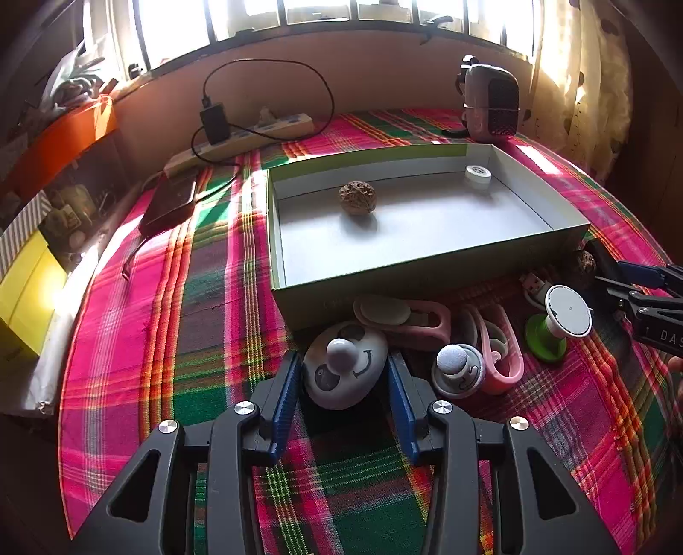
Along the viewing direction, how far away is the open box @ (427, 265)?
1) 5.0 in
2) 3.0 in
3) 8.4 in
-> 1
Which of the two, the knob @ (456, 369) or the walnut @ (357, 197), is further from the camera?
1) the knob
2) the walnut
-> 2
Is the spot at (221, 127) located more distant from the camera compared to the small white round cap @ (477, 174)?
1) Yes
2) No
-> 1
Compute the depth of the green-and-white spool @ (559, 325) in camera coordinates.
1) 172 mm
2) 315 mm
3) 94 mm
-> 3
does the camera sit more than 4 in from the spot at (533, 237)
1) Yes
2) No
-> 1
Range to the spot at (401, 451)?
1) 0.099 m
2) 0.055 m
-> 1
